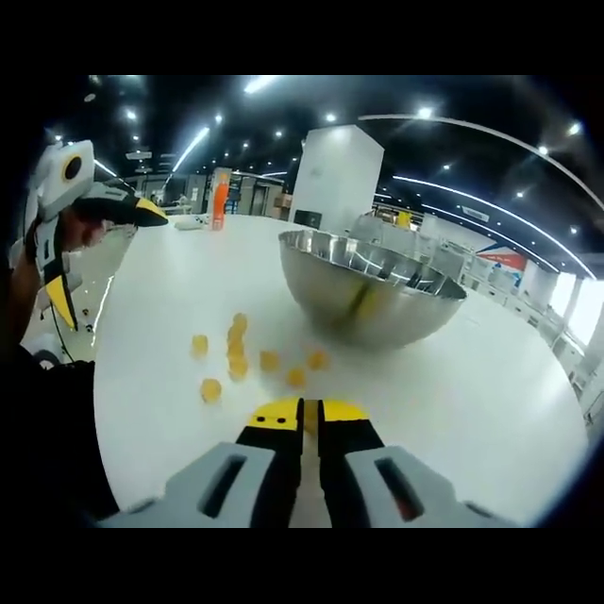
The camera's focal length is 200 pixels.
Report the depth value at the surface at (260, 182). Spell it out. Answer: five hundred thirty-five centimetres
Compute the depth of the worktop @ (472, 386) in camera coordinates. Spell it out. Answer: sixteen centimetres
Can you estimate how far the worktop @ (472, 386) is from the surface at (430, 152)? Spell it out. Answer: four hundred twenty centimetres
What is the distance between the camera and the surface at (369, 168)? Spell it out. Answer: two hundred eighty-one centimetres
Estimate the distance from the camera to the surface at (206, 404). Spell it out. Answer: ten centimetres
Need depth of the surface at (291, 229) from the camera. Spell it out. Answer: one hundred seven centimetres
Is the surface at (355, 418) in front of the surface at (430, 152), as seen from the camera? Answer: yep
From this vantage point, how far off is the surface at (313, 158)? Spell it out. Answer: two hundred seventy-five centimetres
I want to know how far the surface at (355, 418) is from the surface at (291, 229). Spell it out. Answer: one hundred eleven centimetres
